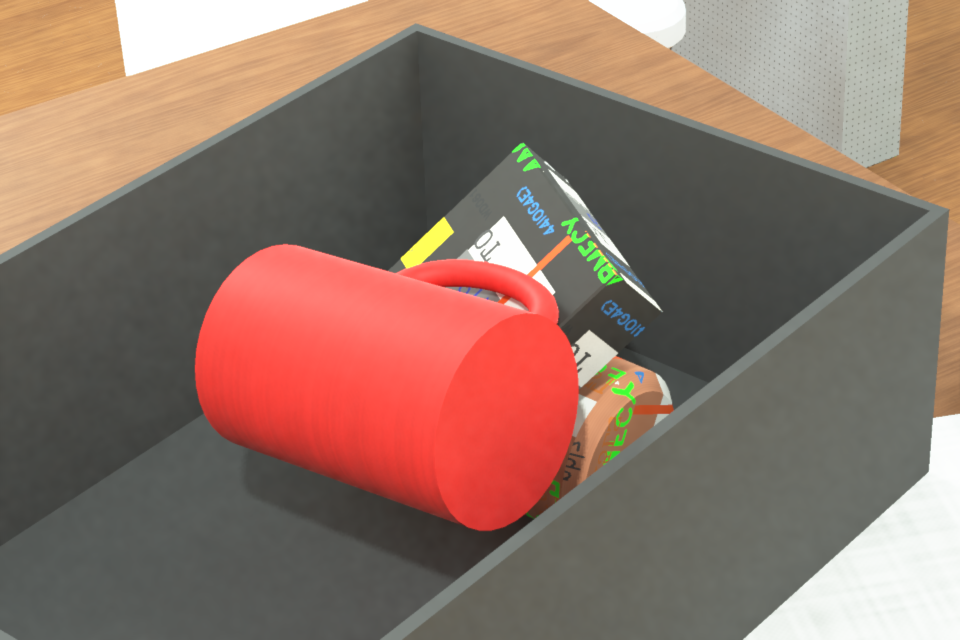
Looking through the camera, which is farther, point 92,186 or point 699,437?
point 92,186

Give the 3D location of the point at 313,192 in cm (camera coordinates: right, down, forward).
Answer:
(-6.9, -5.3, 105.7)

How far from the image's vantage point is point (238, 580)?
957 millimetres

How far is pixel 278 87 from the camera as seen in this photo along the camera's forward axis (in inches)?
51.04

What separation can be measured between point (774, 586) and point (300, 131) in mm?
273

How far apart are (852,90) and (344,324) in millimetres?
1842

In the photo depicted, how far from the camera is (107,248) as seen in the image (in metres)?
0.971

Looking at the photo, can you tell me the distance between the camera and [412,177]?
1.107 meters

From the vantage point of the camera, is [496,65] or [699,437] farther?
[496,65]

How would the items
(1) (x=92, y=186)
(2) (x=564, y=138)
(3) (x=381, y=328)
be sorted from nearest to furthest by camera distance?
(3) (x=381, y=328) < (2) (x=564, y=138) < (1) (x=92, y=186)

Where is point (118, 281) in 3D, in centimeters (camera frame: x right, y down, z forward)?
(-13.9, -1.5, 98.2)

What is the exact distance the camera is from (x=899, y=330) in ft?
3.083

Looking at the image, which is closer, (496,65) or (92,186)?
(496,65)

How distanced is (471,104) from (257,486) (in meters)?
0.190

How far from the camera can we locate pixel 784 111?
8.911ft

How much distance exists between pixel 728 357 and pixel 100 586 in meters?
0.271

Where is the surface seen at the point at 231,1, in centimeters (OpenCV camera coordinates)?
(-19.8, -25.3, 203.0)

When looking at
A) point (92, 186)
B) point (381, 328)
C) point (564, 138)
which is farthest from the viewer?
point (92, 186)

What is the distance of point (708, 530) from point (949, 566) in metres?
0.128

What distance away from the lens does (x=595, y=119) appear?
1030mm

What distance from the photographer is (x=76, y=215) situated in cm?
95.6

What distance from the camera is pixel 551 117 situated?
41.18 inches

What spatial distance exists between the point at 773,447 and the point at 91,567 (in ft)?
0.871
